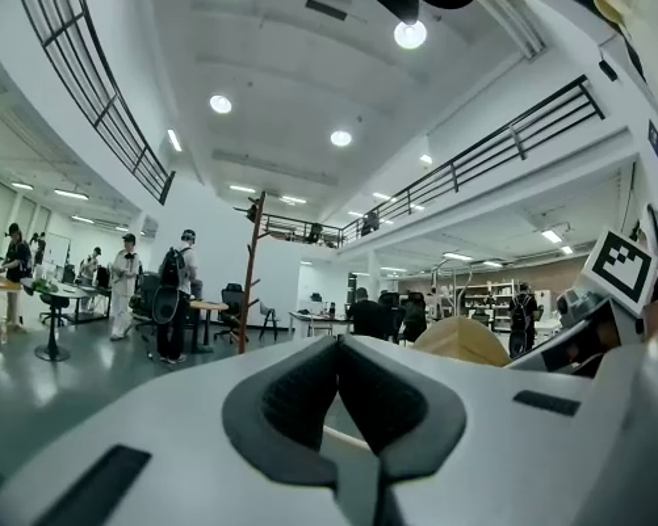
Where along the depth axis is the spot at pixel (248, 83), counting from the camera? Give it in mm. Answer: Around 3345 millimetres.
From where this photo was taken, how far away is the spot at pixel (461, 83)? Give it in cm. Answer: Around 251.0 centimetres.
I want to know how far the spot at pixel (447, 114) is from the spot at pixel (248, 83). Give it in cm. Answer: My estimate is 469.3 centimetres.
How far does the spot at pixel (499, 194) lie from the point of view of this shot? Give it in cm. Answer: Looks like 246.4 centimetres.
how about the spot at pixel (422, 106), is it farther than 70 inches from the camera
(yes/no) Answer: yes
